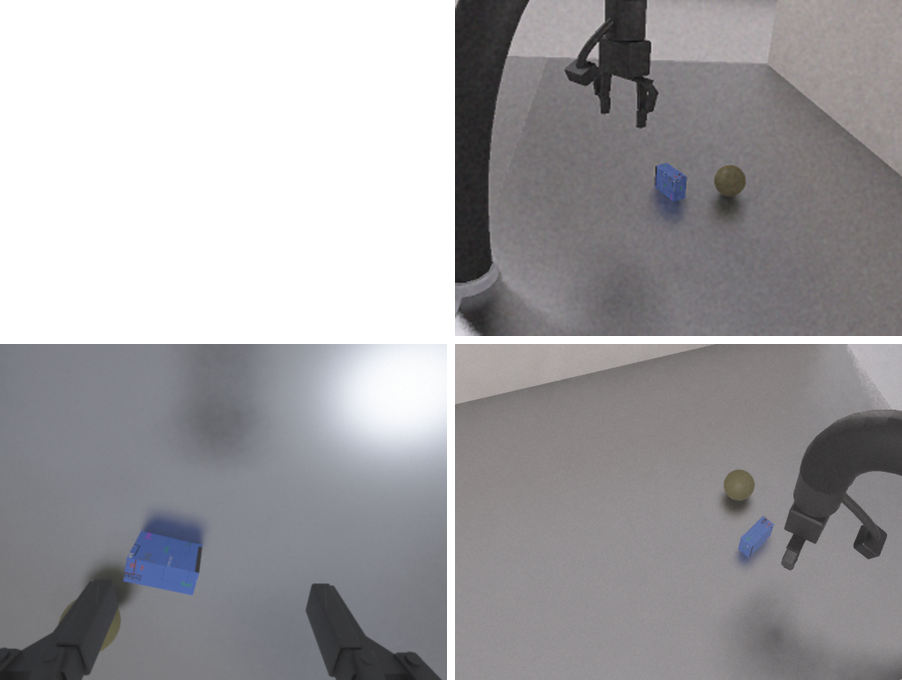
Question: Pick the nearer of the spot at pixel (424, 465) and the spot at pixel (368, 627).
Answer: the spot at pixel (424, 465)

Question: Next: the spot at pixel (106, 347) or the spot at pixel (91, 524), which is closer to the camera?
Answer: the spot at pixel (106, 347)

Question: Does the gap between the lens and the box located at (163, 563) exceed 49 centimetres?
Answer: no

